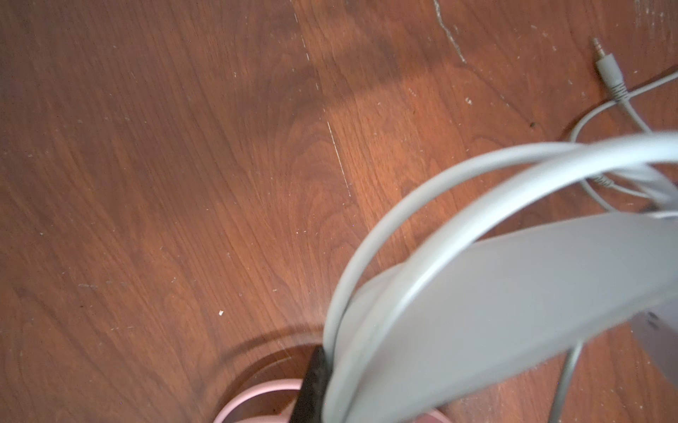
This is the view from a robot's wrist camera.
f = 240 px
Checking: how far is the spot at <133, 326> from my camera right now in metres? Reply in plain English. 0.181 meters or so.
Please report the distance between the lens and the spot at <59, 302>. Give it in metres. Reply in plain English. 0.176 meters from the camera.
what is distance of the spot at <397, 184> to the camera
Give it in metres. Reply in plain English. 0.180 meters.
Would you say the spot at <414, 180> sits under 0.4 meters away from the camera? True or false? true
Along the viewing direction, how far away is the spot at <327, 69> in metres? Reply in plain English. Estimated at 0.167 meters.
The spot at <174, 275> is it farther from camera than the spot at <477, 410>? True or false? false
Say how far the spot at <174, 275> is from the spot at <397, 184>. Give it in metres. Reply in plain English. roughly 0.179 meters
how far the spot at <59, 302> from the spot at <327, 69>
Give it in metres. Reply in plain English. That's roughly 0.253 meters.
